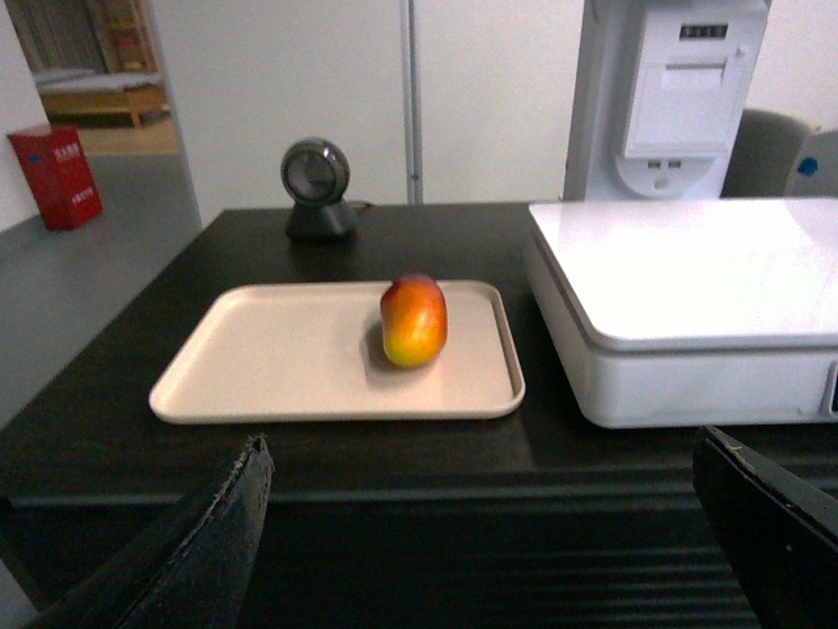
Not the length, the width: how wide is the mango (m)? A rough figure will do.
approximately 0.06 meters

Estimate the camera's range to the beige tray. Use m. A rough figure will do.
approximately 0.47 meters

